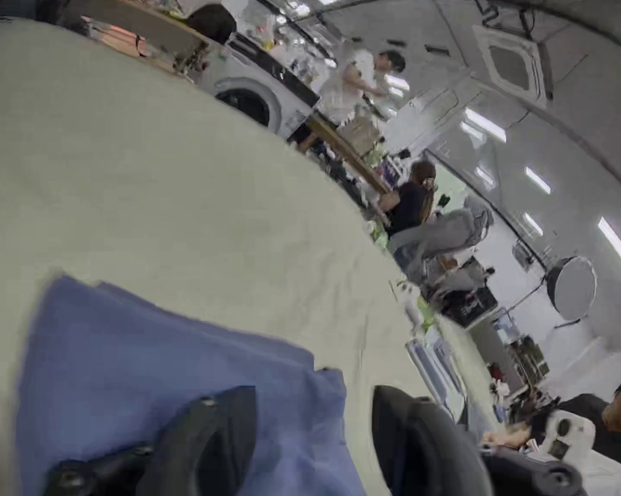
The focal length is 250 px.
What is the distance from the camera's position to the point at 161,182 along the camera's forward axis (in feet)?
0.787

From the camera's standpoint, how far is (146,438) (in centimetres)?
8.1

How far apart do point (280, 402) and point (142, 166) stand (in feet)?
0.922

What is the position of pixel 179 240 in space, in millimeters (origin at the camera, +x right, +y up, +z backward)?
(-120, 10, -207)

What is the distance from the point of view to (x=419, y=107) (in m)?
5.716

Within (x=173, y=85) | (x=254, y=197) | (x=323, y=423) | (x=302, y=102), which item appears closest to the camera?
(x=323, y=423)

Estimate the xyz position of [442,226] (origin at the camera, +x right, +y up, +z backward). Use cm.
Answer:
(72.6, 13.6, -123.8)

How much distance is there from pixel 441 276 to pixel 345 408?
2133 mm

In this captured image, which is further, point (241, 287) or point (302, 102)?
point (302, 102)

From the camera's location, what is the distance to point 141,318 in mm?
128

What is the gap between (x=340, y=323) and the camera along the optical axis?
0.320 m

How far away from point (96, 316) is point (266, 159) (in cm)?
56.8

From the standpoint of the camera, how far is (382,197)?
1.576 meters

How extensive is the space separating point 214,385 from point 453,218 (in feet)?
4.490

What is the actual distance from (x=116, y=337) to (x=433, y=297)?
8.105 feet

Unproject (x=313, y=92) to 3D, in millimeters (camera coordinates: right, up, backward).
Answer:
(13, 856, -1182)

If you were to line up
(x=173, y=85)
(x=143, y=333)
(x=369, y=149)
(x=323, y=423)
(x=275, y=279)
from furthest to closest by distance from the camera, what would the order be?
(x=369, y=149) > (x=173, y=85) > (x=275, y=279) > (x=323, y=423) > (x=143, y=333)

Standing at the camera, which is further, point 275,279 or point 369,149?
point 369,149

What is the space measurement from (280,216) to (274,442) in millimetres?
341

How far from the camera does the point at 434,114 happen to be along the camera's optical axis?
5.721 metres

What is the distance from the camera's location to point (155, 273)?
164 millimetres

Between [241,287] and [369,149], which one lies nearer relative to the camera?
[241,287]

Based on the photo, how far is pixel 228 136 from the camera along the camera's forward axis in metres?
0.526
